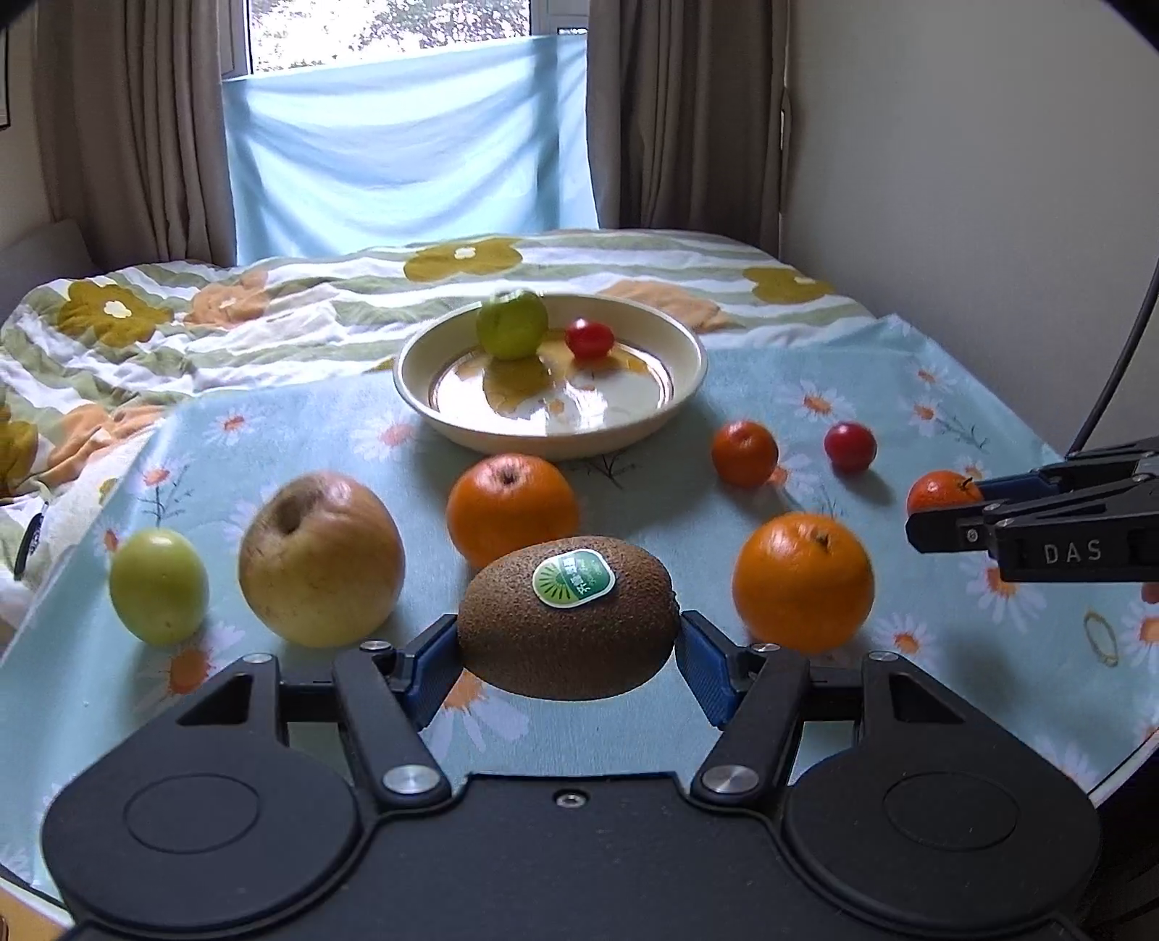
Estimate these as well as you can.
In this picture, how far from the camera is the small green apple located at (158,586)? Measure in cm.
About 18.6 cm
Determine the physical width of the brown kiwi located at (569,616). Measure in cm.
About 5.8 cm
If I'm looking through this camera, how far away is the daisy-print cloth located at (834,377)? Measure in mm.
About 384 mm
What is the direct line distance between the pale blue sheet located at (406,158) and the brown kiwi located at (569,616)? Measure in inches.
About 64.2 in
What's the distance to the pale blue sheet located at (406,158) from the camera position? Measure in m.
About 1.297 m
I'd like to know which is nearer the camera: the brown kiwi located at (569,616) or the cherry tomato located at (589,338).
The brown kiwi
